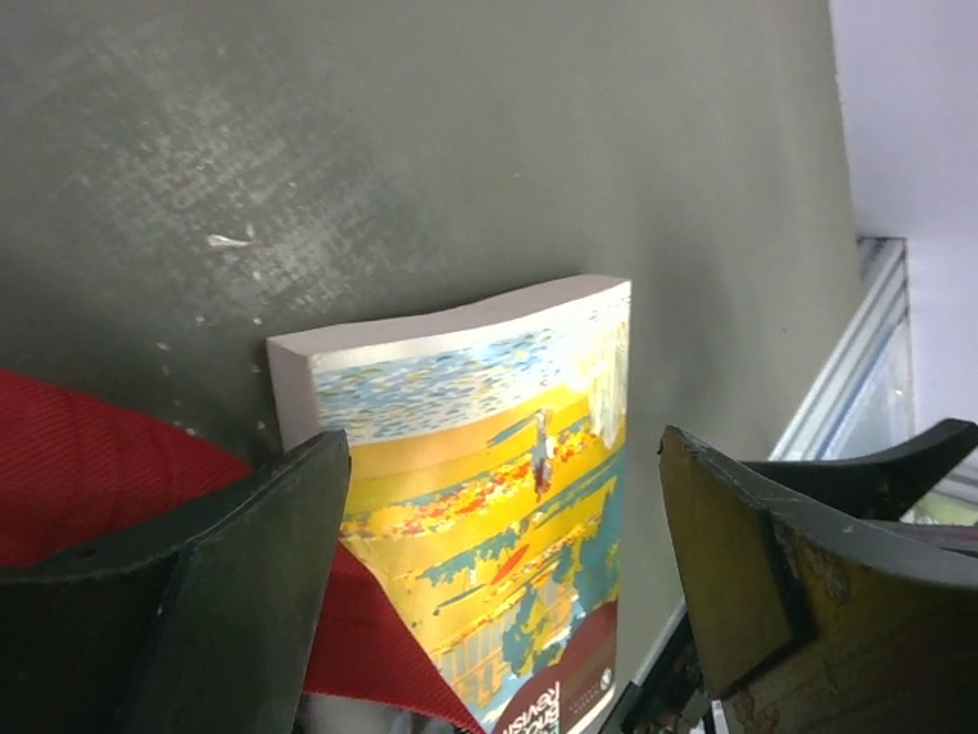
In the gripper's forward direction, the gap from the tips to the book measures 1.7 cm.
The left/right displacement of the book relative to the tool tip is 0.6 cm to the left.
